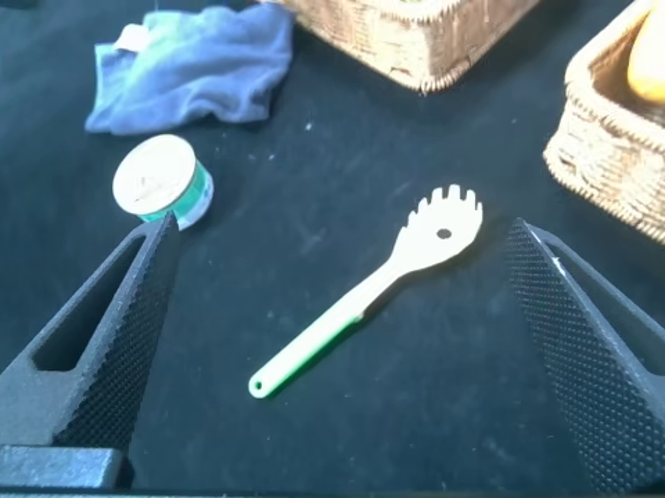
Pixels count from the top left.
Pixel (205, 31) or the spoon at (369, 299), which one's closer?
(A) pixel (205, 31)
(B) the spoon at (369, 299)
B
Taking pixel (531, 368) as the reference, how far behind it is pixel (460, 130) in depth?
(A) 27 mm
(B) 73 mm
(C) 45 mm
(D) 118 mm
B
Looking at this photo, what's the depth of pixel (510, 327)?
(A) 710 mm
(B) 251 mm
(C) 422 mm
B
camera to pixel (517, 417) distance pls
(A) 231 mm
(B) 331 mm
A
Next, the distance between the spoon at (369, 299) and pixel (531, 368).
(A) 93 mm
(B) 147 mm
(C) 232 mm
A
Does pixel (610, 317) lie farther from the camera than pixel (64, 192)?
(A) Yes
(B) No
B
Could you tell me how far apart pixel (64, 192) and pixel (510, 327) really are?
(A) 368 mm
(B) 210 mm
(C) 645 mm
A
How long would a straight line from pixel (460, 130) to pixel (610, 317) be?
(A) 146 mm
(B) 238 mm
(C) 89 mm
(D) 55 mm
B
